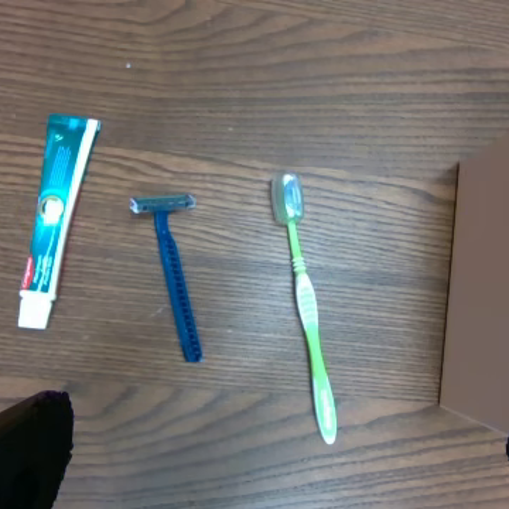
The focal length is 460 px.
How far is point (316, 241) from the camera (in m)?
0.332
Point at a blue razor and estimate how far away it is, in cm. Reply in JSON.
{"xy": [156, 205], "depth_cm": 30.2}
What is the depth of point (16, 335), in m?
0.296
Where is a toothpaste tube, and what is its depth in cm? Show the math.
Location: (71, 129)
Edge pixels: (40, 329), (74, 118)
Size in the image = √((74 − 40)² + (329 − 118)²) = 214 px
Real size ≈ 14.2 cm
Distance from the camera = focal length × real size ÷ size in the image = 460 × 14.2 ÷ 214 = 30.5 cm
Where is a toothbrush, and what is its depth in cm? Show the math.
Location: (284, 184)
Edge pixels: (283, 174), (325, 442)
Size in the image = √((325 − 283)² + (442 − 174)²) = 271 px
Real size ≈ 18.5 cm
Distance from the camera = focal length × real size ÷ size in the image = 460 × 18.5 ÷ 271 = 31.4 cm
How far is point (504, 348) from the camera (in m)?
0.266
